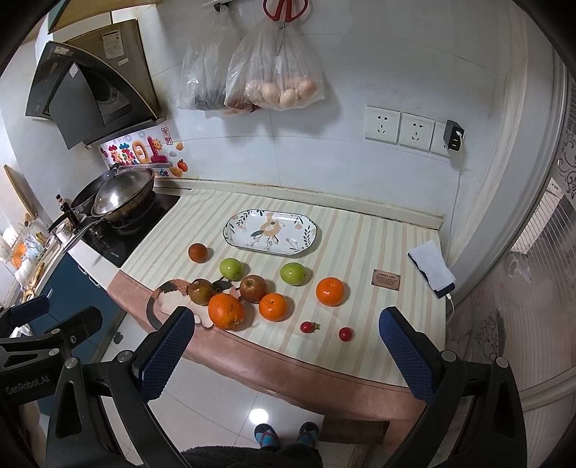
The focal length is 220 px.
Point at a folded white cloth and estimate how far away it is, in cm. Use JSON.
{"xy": [431, 265], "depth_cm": 49.4}
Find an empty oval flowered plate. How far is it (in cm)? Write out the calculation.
Position in the image: (238, 240)
Endpoints: (224, 226), (315, 238)
Size in pixels = √((315 - 224)² + (238 - 226)²) = 92 px
True size ≈ 27.3 cm
Distance = focal length · true size / size in pixels = 220 · 27.3 / 92 = 65.3 cm
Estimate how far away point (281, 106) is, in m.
0.445
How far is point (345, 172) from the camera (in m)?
0.606
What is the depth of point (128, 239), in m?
0.716
